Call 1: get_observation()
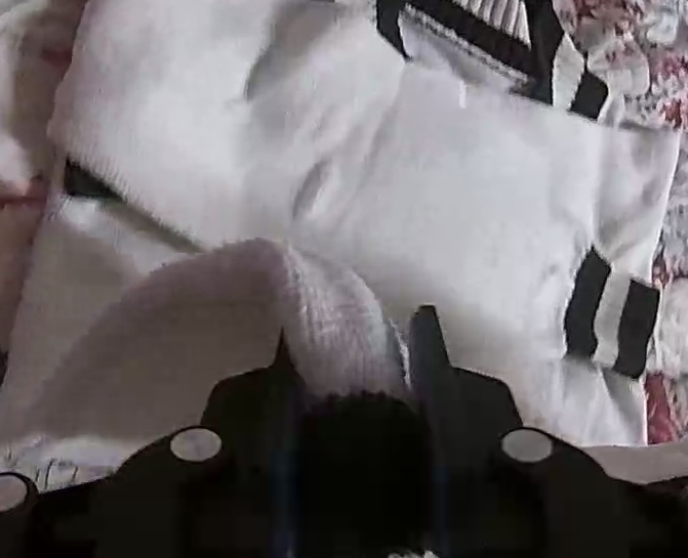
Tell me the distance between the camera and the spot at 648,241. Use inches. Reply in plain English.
In this image, the depth of the spot at 648,241 is roughly 14.4in.
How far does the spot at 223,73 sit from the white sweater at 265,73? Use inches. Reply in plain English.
The segment joining the white sweater at 265,73 and the spot at 223,73 has a length of 0.8in.
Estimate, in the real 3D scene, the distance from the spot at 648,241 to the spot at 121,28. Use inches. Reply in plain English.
The distance of the spot at 648,241 from the spot at 121,28 is about 12.8in.
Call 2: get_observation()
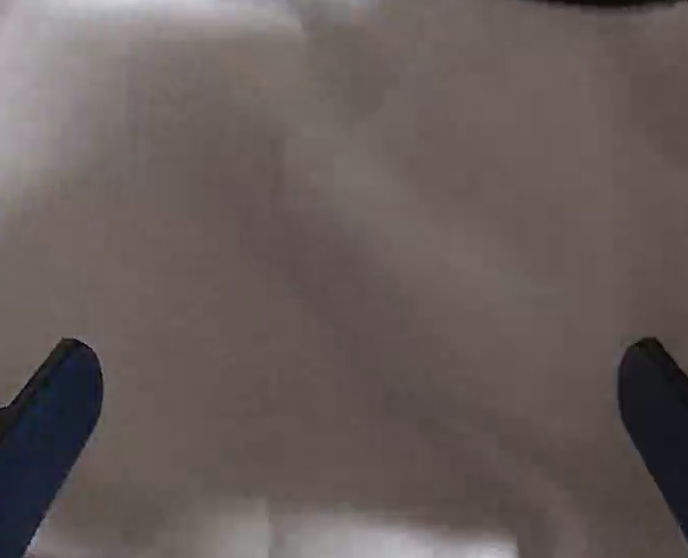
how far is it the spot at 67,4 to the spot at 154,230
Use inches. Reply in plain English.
A straight line from the spot at 67,4 to the spot at 154,230 would be 2.7in long.
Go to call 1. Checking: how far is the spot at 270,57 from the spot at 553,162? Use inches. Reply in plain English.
From the spot at 270,57 to the spot at 553,162 it is 6.6in.
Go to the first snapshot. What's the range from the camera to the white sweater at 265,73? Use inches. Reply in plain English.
The camera sees the white sweater at 265,73 at a depth of 9.9in.
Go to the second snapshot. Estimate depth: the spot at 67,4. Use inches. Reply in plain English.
The depth at the spot at 67,4 is 5.7in.
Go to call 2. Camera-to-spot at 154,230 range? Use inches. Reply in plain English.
The camera is separated from the spot at 154,230 by 5.7in.
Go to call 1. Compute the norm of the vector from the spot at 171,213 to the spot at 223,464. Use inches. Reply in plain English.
A straight line from the spot at 171,213 to the spot at 223,464 would be 5.8in long.
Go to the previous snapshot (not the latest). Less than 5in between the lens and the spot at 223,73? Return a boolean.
False
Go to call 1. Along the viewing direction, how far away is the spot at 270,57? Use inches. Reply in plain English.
The depth at the spot at 270,57 is 9.9in.
